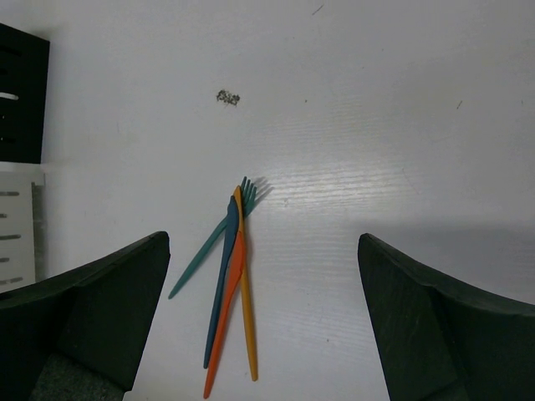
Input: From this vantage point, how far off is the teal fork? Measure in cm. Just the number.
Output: 31.2
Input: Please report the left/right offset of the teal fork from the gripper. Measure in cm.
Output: 2.1 left
